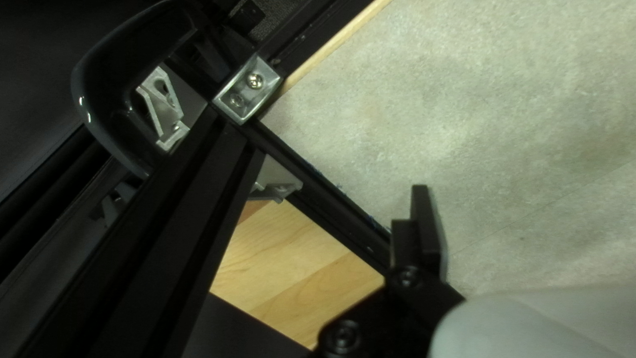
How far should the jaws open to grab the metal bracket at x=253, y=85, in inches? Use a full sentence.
Width-wise, the metal bracket at x=253, y=85 comes in at 0.8 in.
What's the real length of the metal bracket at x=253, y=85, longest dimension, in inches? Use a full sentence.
In the real world, the longest dimension of the metal bracket at x=253, y=85 is about 1.3 in.
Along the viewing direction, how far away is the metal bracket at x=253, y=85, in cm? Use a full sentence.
Relative to the camera, the metal bracket at x=253, y=85 sits at a depth of 23.0 cm.
